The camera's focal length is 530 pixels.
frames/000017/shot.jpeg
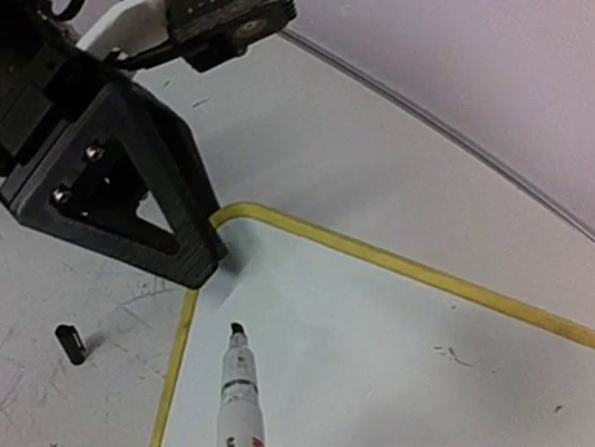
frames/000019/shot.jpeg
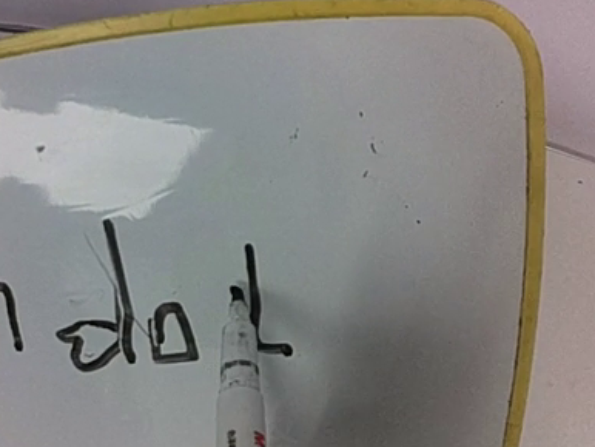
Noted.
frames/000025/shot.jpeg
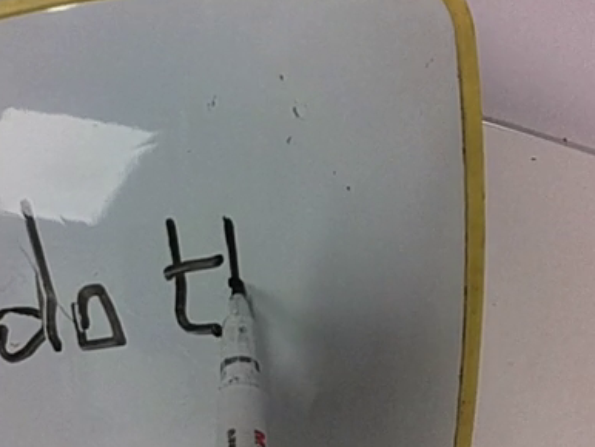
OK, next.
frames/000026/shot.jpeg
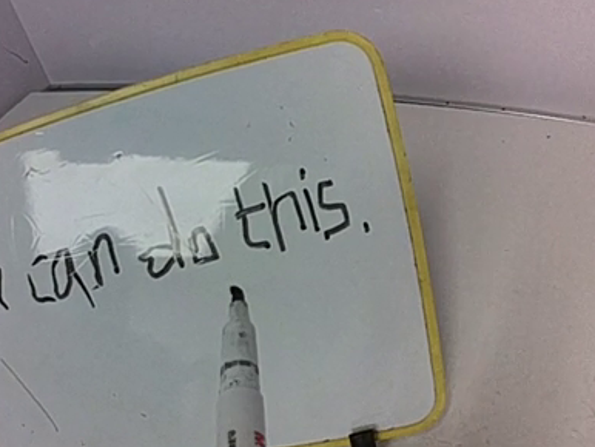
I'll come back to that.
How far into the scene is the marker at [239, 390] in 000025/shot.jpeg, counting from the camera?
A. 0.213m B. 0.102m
B
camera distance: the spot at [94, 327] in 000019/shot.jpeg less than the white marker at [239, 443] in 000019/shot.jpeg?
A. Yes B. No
B
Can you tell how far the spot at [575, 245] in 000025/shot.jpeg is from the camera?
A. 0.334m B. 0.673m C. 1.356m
A
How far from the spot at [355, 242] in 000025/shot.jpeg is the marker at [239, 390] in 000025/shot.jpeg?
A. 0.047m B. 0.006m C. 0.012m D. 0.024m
A
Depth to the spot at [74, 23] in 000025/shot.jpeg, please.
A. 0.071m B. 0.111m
B
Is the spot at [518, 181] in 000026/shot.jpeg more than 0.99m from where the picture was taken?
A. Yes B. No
B
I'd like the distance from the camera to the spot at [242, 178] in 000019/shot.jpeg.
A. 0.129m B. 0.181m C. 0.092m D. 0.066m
A
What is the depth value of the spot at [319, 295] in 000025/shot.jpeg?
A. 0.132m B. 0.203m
A
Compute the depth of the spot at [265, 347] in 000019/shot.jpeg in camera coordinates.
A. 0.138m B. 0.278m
A
